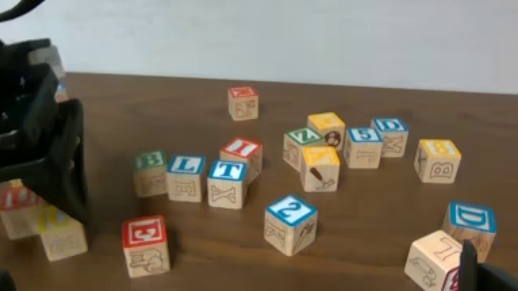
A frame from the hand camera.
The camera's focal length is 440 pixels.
A tool is carried from the block @ [291, 214] straight over to the yellow-faced cube @ [438, 157]. Does it head right or left in the picture?
right
Would turning the camera to the left make the yellow-faced cube @ [438, 157] drift toward the edge of the frame?
yes
